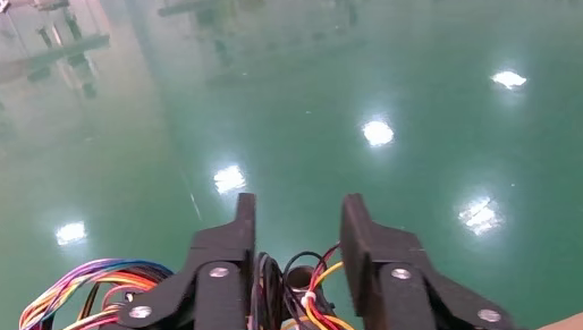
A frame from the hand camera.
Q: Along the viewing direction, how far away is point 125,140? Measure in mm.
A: About 2821 millimeters
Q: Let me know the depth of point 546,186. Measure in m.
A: About 1.911 meters
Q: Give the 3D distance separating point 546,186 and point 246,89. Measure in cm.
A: About 180.6 centimeters
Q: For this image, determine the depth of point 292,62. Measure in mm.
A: About 3320 millimeters
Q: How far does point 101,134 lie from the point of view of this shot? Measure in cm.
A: About 291.1 centimeters
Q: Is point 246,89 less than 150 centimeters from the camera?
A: No
